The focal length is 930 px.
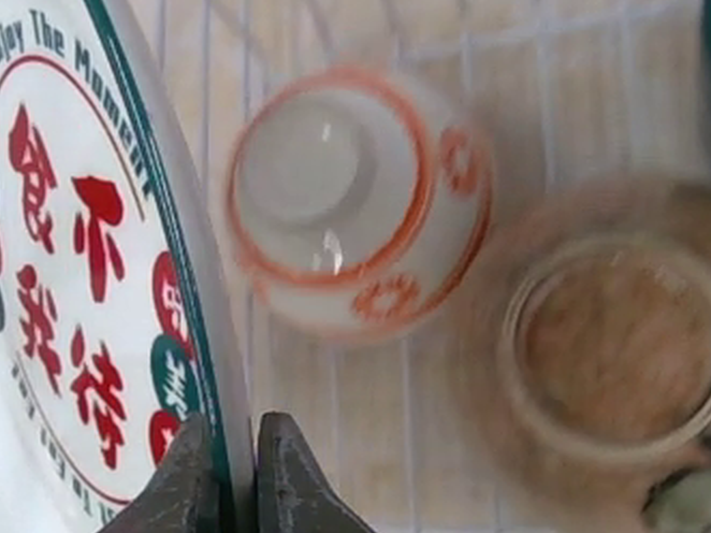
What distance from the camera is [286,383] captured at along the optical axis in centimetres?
41.0

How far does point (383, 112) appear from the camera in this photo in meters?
0.336

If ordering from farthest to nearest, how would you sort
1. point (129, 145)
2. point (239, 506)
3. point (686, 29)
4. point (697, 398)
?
point (686, 29) > point (697, 398) > point (129, 145) > point (239, 506)

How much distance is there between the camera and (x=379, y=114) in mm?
335

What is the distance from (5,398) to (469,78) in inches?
9.90

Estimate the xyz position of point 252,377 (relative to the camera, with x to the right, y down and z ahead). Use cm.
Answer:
(-4.8, 5.0, 41.7)

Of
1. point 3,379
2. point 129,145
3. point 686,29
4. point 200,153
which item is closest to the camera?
point 129,145

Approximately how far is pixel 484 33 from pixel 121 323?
278 mm

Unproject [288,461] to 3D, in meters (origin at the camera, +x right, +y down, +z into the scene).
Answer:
(-0.009, 0.025, 0.117)

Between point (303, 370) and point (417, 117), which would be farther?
point (303, 370)

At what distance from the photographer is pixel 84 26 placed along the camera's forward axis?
15.5 cm

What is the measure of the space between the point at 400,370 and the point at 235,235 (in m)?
0.094

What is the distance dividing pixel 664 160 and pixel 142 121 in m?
0.293

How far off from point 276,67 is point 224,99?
0.098 ft

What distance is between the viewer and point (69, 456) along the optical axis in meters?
0.209

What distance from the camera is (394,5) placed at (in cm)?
42.7

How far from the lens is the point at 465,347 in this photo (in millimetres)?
304

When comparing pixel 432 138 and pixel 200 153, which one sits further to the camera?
pixel 200 153

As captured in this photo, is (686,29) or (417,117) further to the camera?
(686,29)

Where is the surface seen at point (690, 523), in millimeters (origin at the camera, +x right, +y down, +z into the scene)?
(97, 75, 276)

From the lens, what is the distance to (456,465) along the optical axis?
0.377 meters

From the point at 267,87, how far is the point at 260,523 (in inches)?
14.28

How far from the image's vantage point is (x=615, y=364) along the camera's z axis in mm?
276
